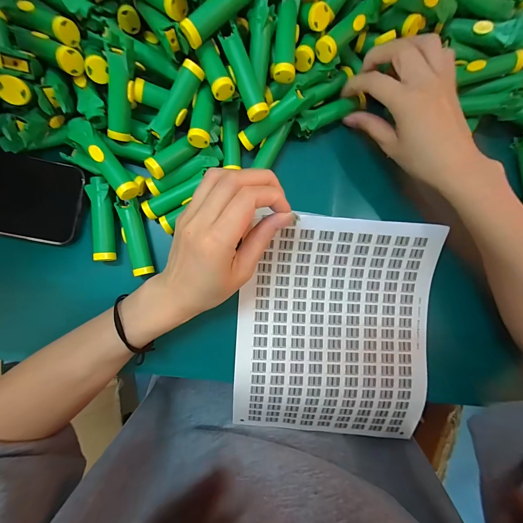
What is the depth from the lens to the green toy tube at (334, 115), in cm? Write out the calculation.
Edge pixels: (293, 133), (363, 95)
Physical span across the view ≈ 8.3 cm
Span in the image = √((363 − 293)² + (133 − 95)²) = 80 px
Focal length ≈ 260 px
Depth = focal length × physical span ÷ span in the image = 260 × 8.3 ÷ 80 = 27.0 cm
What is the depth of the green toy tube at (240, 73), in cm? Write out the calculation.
Edge pixels: (229, 35), (261, 120)
Physical span across the view ≈ 8.1 cm
Span in the image = √((261 − 229)² + (120 − 35)²) = 91 px
Depth = focal length × physical span ÷ span in the image = 260 × 8.1 ÷ 91 = 23.1 cm
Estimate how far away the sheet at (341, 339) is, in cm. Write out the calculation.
Edge pixels: (343, 218), (343, 434)
Physical span across the view ≈ 23.0 cm
Span in the image = 434 − 218 = 216 px
Depth = focal length × physical span ÷ span in the image = 260 × 23.0 ÷ 216 = 27.7 cm
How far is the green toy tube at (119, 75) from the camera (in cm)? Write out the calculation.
Edge pixels: (116, 25), (115, 140)
Physical span across the view ≈ 10.1 cm
Span in the image = √((116 − 115)² + (140 − 25)²) = 115 px
Depth = focal length × physical span ÷ span in the image = 260 × 10.1 ÷ 115 = 22.8 cm
